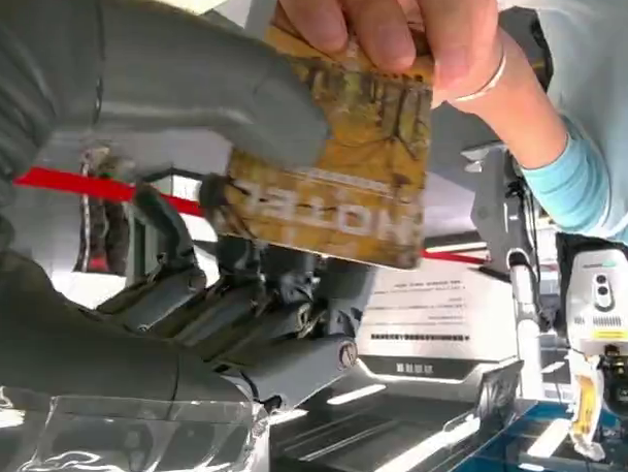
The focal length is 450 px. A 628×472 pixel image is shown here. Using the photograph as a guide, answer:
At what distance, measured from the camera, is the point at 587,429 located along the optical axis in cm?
147.0

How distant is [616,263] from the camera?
1479 millimetres

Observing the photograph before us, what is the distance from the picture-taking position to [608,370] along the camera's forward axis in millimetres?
1503

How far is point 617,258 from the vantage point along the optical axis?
4.849ft

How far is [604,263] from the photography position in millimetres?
1497
